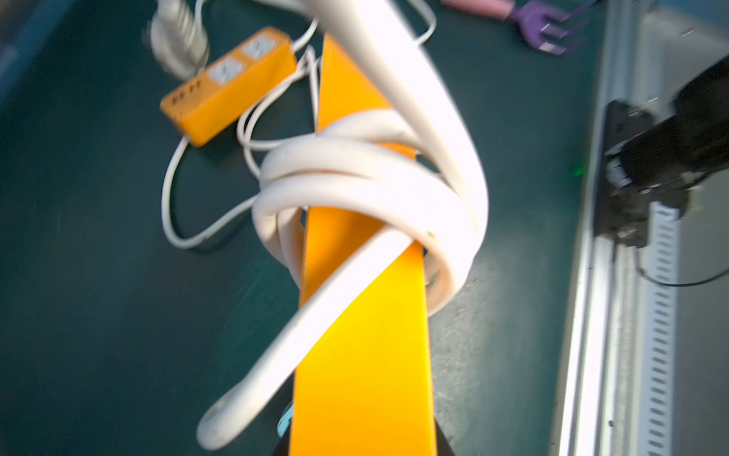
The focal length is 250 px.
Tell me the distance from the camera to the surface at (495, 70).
Approximately 35.5 cm.
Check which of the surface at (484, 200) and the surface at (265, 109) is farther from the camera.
The surface at (265, 109).
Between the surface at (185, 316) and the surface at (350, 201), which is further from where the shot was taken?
The surface at (185, 316).
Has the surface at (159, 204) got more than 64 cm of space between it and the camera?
No.
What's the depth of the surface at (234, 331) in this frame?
Approximately 26.4 cm.
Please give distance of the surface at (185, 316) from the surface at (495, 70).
Approximately 48.1 cm.
